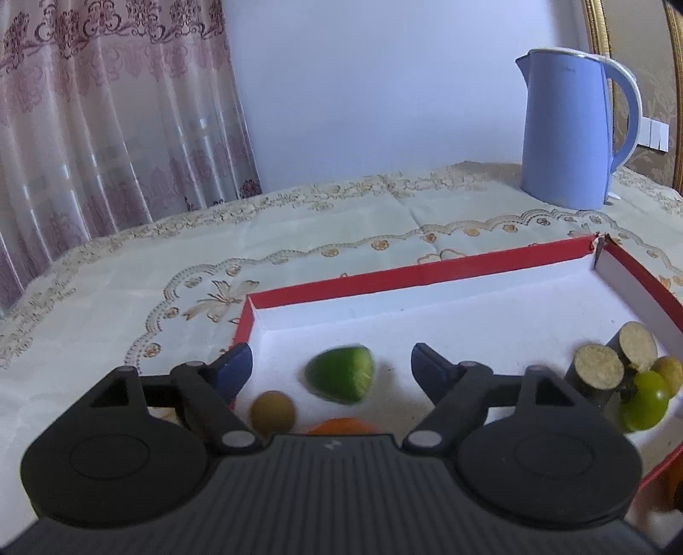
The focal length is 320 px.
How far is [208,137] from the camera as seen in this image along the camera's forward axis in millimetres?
1025

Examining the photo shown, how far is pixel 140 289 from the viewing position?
32.7cm

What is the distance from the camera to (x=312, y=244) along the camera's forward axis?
0.358 m

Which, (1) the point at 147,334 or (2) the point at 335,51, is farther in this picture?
(2) the point at 335,51

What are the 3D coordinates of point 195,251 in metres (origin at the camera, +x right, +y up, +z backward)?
(-0.180, 0.025, -0.390)

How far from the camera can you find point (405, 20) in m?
0.754

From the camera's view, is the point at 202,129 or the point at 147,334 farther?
the point at 202,129

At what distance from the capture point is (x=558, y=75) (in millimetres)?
283

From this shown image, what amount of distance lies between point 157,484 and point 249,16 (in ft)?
4.288

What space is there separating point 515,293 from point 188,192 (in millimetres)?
1062

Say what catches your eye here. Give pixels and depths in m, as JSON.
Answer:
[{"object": "small brown fruit", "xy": [272, 412], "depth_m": 0.151}, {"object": "red tray", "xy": [427, 276], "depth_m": 0.225}, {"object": "orange", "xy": [340, 425], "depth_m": 0.128}]

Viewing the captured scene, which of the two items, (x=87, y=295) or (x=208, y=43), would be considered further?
(x=208, y=43)

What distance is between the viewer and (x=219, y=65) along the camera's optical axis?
3.225 feet

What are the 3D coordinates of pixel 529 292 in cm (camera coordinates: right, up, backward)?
(15.9, -1.8, -22.1)

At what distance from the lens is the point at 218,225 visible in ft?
1.484

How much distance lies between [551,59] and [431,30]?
2.168 ft

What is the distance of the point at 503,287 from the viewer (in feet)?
0.749

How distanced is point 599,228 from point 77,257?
839 mm
